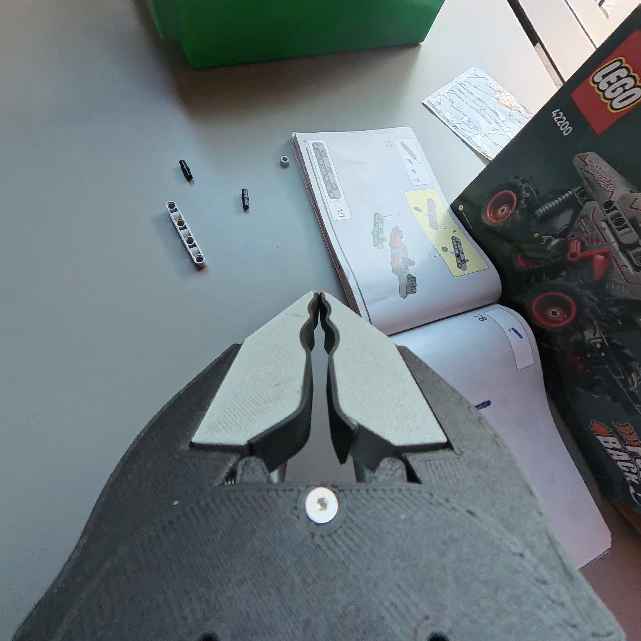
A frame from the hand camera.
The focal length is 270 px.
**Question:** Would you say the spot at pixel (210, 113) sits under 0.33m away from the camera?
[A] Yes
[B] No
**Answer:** A

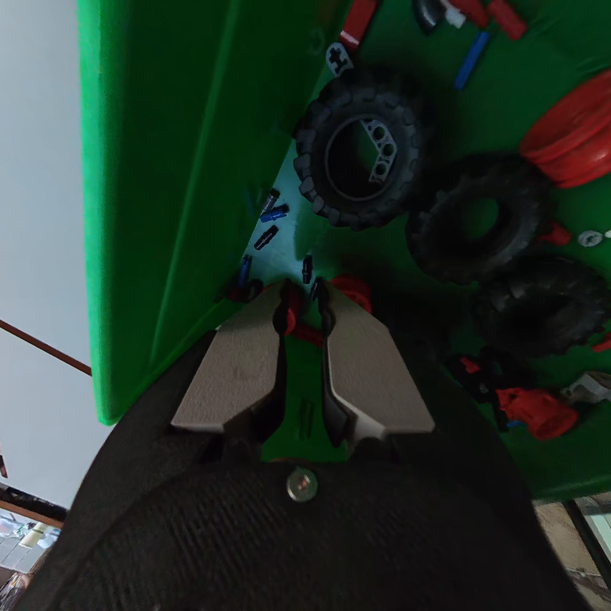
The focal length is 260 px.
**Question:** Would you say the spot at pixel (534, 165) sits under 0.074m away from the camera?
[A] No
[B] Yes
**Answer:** A

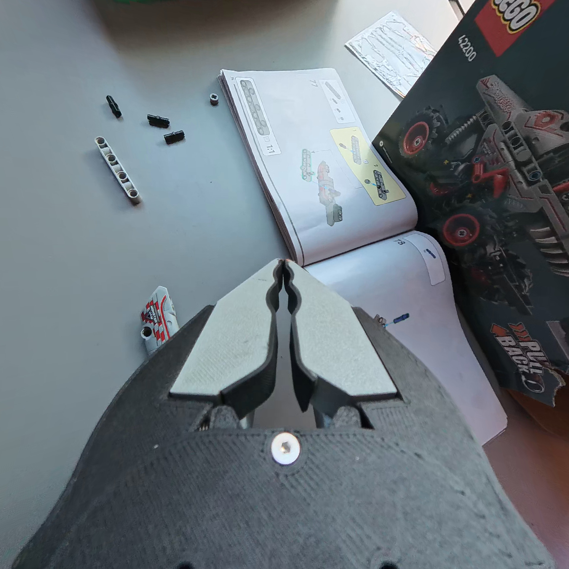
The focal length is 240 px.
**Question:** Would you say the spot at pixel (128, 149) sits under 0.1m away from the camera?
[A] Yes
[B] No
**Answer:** B

